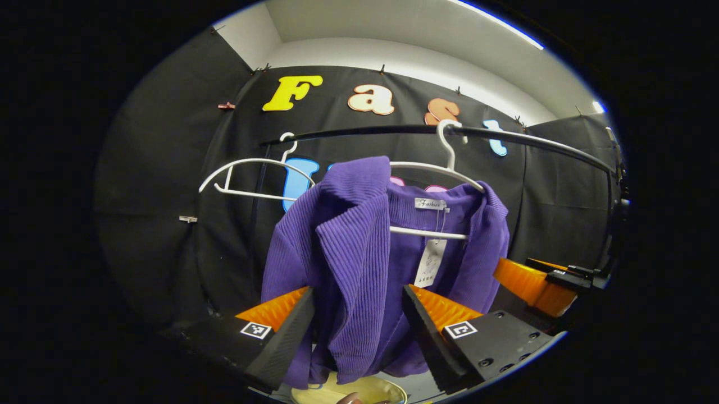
Along the viewing direction, how far away is the spot at (386, 205)? (in cm) Number only. 17
What's the z-distance of the spot at (305, 221) from the camera? (in cm) Number only. 19
Tell me by how much the spot at (224, 120) is farther from the camera than the purple ribbed jacket near (359, 252). (in cm) Number only. 60
I'd like to know which is nearer the camera: the spot at (287, 222) or the spot at (255, 131). spot at (287, 222)
How far off is the spot at (255, 131) from the purple ribbed jacket near (359, 252)? (in cm) Number only. 97
I want to know how far the spot at (305, 221) is from the spot at (287, 222). (in cm) Number only. 2
